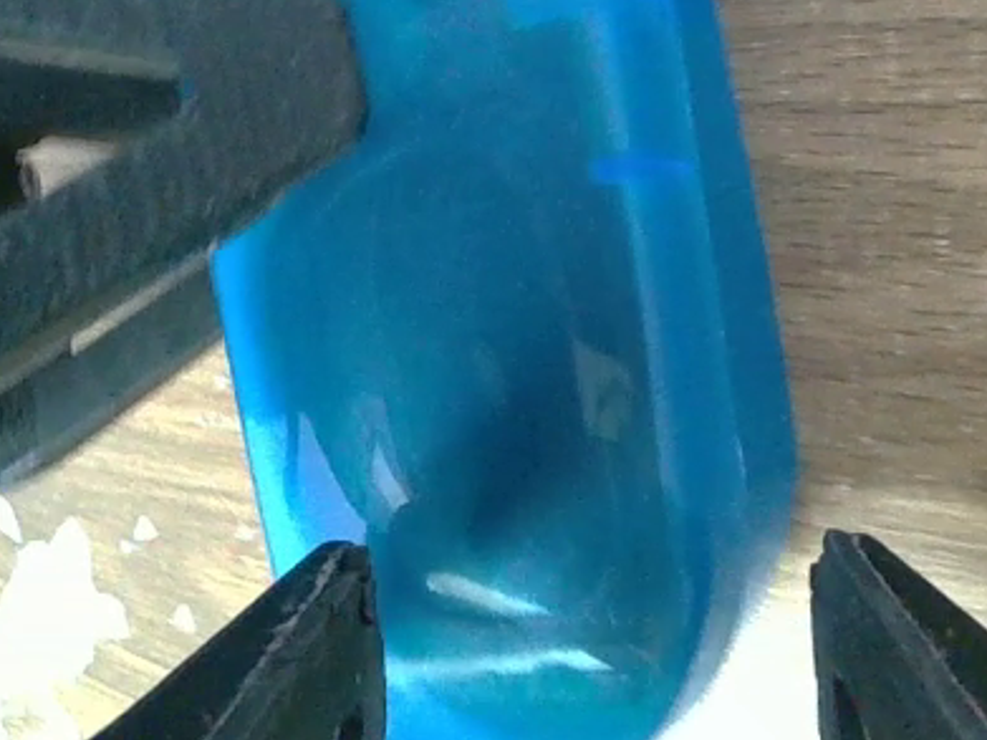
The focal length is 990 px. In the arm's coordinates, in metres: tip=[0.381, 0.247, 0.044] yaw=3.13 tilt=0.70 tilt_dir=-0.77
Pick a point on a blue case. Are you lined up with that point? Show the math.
Blue case: pixel (501, 327)
Where the gripper would land if lowered vertically: (644, 566)
Gap right in the image ≈ -0.016 m
Gap up in the image ≈ 0.025 m
Image right, in the arm's axes = (cos(yaw), sin(yaw)) = (cos(3.13), sin(3.13)) = (-1.000, 0.012)
Image up, in the arm's axes = (-sin(yaw), cos(yaw)) = (-0.012, -1.000)
Move = gap right × image right + gap up × image up = -0.016 × (-1.000, 0.012) + 0.025 × (-0.012, -1.000) = (0.016, -0.025) m
New position = tip + move = (0.381, 0.247) + (0.016, -0.025) = (0.397, 0.222) m
Distance to move = √(0.016² + (-0.025)²) = 0.030 m
Lined up (within 0.02 m)? 0.030 ≥ 0.02, so no
